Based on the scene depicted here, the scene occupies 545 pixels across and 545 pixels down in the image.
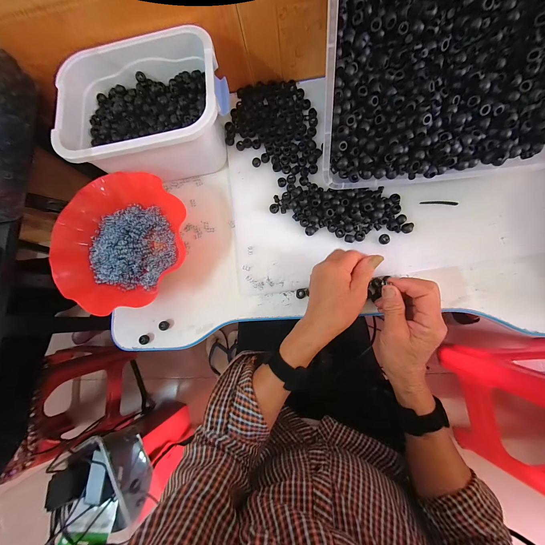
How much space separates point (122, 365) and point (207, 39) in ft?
3.668

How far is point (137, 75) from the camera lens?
0.398m

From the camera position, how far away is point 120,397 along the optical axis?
965 millimetres

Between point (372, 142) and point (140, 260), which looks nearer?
point (372, 142)

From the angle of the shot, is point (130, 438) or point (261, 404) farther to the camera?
point (130, 438)

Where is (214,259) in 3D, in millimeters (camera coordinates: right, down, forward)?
(-102, -22, 414)

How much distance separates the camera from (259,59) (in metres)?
0.414

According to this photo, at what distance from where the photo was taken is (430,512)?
27.9cm

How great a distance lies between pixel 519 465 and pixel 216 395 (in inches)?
33.50

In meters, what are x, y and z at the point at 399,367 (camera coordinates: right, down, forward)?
(0.149, 0.111, 0.277)

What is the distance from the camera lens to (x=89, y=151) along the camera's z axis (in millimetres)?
337

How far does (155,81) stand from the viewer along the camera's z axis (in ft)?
1.340

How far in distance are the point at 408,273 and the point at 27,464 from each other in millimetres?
1070

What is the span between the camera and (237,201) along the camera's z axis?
0.415 meters

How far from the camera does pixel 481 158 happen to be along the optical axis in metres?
0.313

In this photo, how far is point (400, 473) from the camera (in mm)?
352

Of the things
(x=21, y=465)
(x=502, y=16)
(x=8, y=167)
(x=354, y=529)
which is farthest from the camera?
(x=21, y=465)

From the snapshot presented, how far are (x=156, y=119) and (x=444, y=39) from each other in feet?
1.387

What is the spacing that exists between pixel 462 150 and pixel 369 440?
432mm

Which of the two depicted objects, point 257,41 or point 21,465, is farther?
point 21,465

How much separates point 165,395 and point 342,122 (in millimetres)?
1198

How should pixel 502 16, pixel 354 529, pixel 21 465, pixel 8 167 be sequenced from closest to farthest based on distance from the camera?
1. pixel 354 529
2. pixel 502 16
3. pixel 8 167
4. pixel 21 465

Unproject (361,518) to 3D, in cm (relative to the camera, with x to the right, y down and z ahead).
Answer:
(9.9, 27.3, 26.4)
